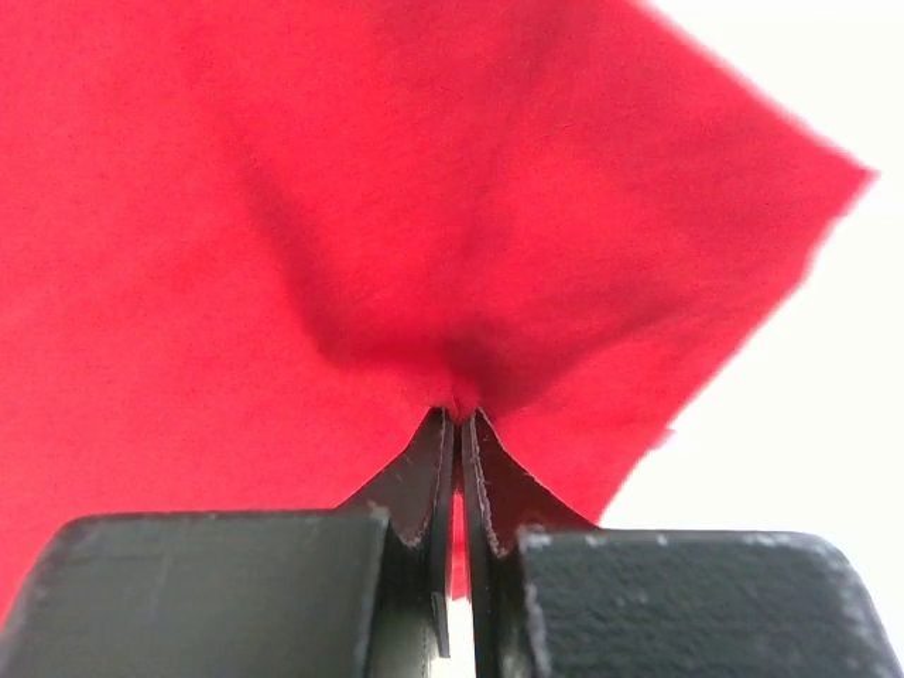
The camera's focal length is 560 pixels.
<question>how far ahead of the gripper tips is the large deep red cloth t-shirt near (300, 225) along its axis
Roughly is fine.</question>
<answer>about 2 centimeters</answer>
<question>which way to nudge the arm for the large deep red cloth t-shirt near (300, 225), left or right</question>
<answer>left</answer>
